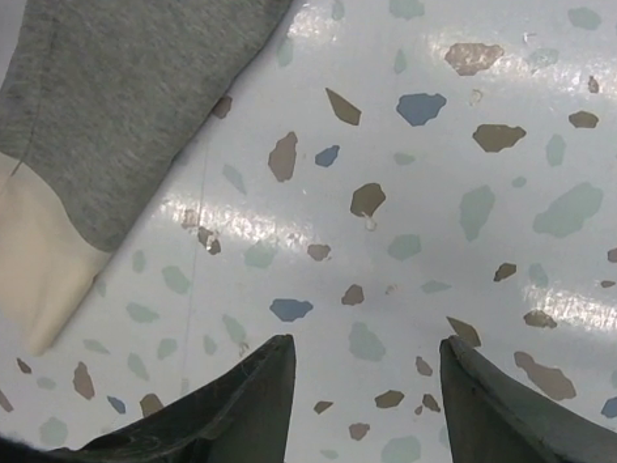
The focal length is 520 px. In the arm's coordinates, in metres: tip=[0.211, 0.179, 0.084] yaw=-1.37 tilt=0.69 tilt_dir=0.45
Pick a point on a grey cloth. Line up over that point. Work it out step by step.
Grey cloth: at (131, 47)
Where the gripper would land: (401, 289)
Offset right in the image ≈ -0.110 m
Offset up in the image ≈ 0.100 m
Image right, in the arm's axes = (cos(yaw), sin(yaw)) = (cos(-1.37), sin(-1.37)) = (0.199, -0.980)
Image up, in the arm's axes = (-sin(yaw), cos(yaw)) = (0.980, 0.199)
Move = offset right · image right + offset up · image up = -0.110 · (0.199, -0.980) + 0.100 · (0.980, 0.199) = (0.076, 0.128) m
Target = tip + move = (0.211, 0.179) + (0.076, 0.128) = (0.287, 0.307) m
Distance to move = √(0.076² + 0.128²) = 0.149 m
Lined up before the move (within 0.02 m)? 0.149 ≥ 0.02, so no
